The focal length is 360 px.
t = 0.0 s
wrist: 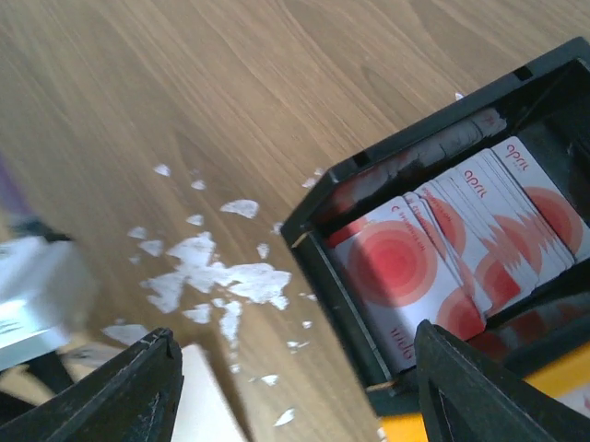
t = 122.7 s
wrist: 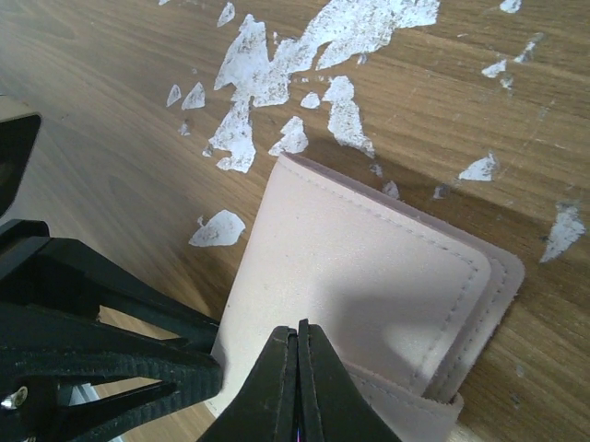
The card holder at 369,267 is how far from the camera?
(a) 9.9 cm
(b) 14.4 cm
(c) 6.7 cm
a

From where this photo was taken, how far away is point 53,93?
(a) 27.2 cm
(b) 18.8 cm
a

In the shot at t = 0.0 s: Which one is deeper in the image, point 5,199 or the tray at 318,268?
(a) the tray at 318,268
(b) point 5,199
b

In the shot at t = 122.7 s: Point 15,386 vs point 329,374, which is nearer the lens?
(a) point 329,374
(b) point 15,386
a

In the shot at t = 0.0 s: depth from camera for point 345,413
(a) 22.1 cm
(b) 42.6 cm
a

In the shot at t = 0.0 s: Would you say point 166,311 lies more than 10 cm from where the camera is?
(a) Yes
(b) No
a

